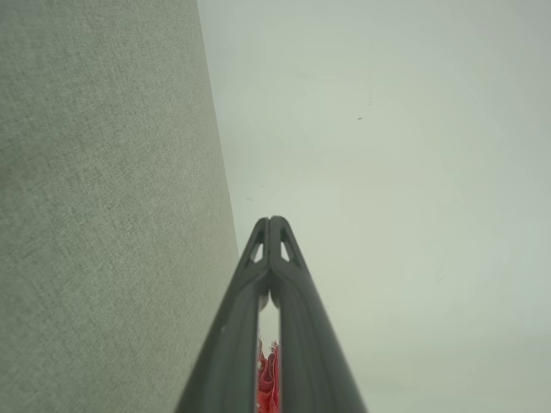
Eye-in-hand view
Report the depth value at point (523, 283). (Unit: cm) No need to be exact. Maybe 53 cm.
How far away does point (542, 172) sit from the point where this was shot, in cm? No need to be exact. The depth is 44 cm.
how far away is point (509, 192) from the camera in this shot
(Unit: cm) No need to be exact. Roughly 47 cm.
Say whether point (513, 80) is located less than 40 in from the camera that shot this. yes
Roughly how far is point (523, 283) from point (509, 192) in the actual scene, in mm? About 208 mm, straight-line.
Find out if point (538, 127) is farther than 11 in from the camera yes
